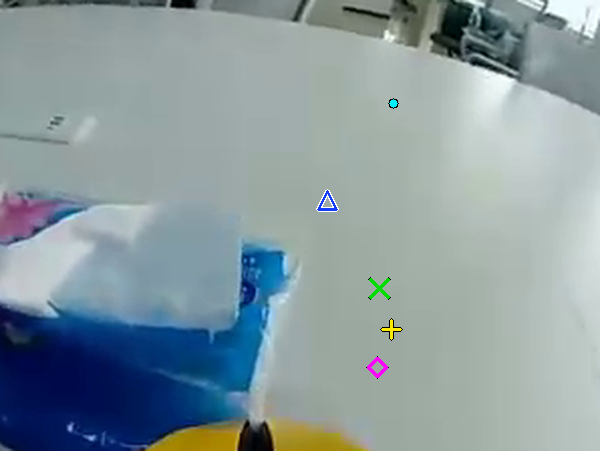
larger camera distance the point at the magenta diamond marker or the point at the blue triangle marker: The point at the blue triangle marker.
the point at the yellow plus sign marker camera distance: 263 mm.
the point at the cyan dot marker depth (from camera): 566 mm.
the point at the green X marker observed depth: 290 mm.
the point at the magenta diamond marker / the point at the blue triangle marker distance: 159 mm.
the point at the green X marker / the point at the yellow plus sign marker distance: 35 mm.
